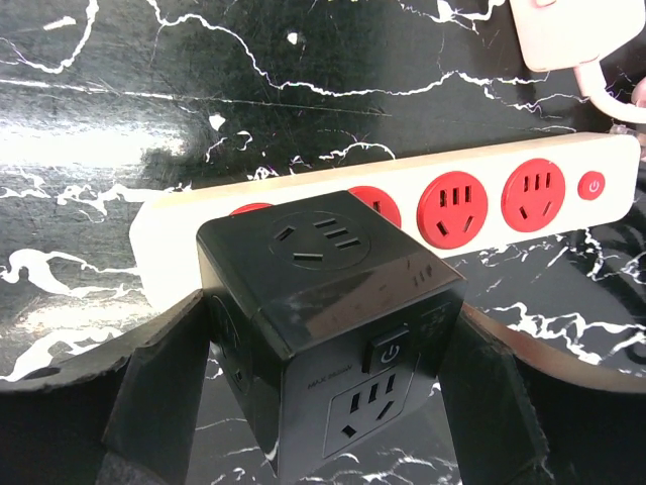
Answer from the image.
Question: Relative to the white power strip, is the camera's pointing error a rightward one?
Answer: yes

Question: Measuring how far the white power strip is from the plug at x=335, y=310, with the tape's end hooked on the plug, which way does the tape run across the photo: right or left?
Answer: left

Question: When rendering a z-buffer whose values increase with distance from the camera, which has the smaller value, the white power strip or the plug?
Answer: the plug

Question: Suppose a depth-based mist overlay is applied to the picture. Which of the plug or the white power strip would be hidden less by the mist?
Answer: the plug

